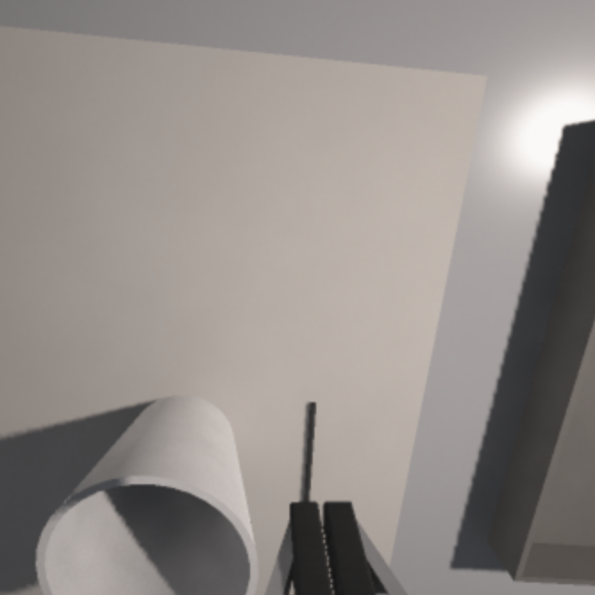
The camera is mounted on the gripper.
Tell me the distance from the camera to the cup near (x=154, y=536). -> 21.5 centimetres
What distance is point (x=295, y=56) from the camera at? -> 22.3 centimetres
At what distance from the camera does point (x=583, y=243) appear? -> 24.1 centimetres
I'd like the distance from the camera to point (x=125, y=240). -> 22.9 centimetres
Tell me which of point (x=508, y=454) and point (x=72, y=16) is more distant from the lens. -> Point (x=508, y=454)
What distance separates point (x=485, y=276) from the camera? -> 25.0 centimetres
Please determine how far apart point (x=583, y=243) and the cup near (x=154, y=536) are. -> 23.9 centimetres
